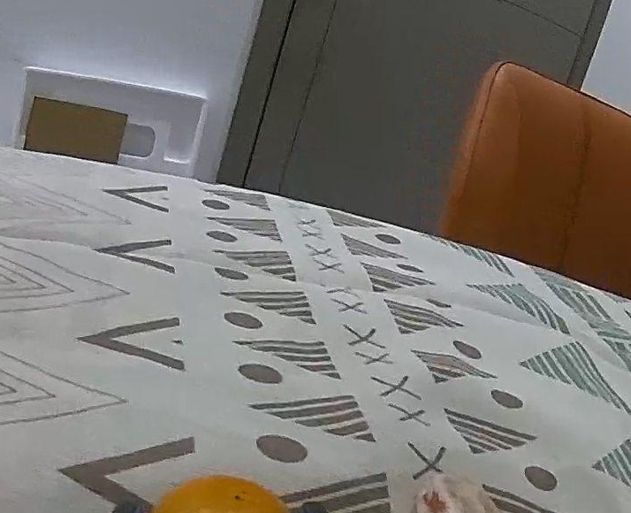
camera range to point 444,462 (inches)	10
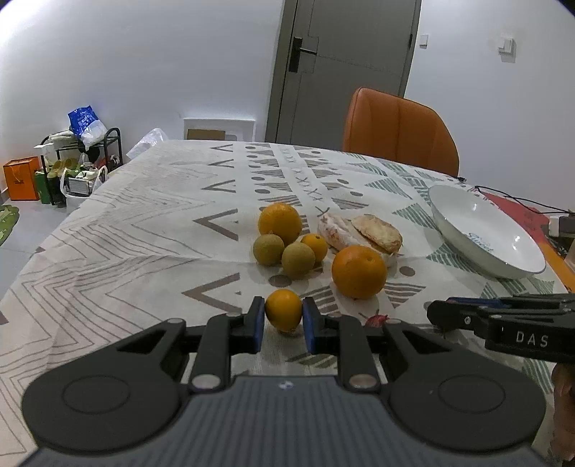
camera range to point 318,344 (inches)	4
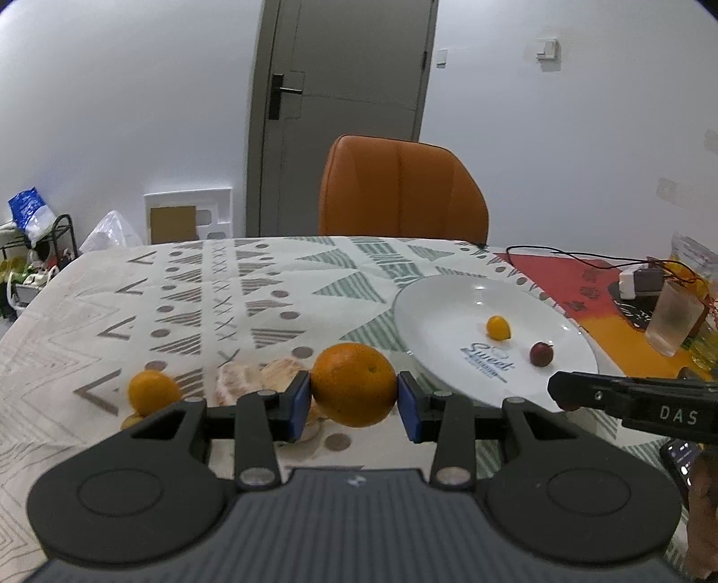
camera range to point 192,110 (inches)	50
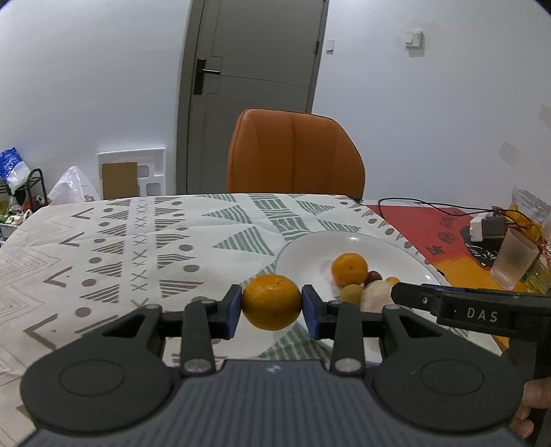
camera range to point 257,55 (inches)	54
